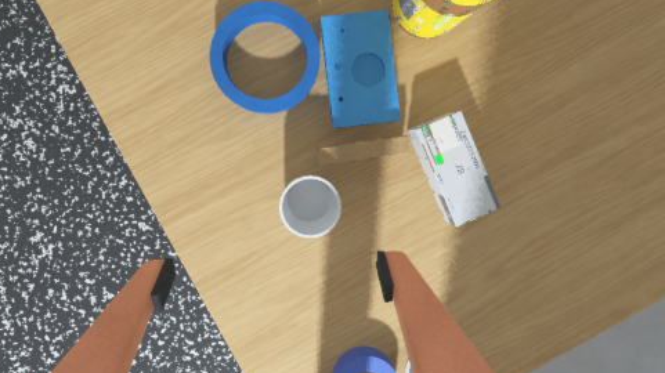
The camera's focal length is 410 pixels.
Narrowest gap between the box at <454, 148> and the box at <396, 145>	1 centimetre
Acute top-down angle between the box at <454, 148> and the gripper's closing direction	69 deg
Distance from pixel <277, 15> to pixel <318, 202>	18 centimetres
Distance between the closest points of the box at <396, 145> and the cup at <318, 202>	1 centimetre
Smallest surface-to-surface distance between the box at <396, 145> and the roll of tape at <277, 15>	4 centimetres
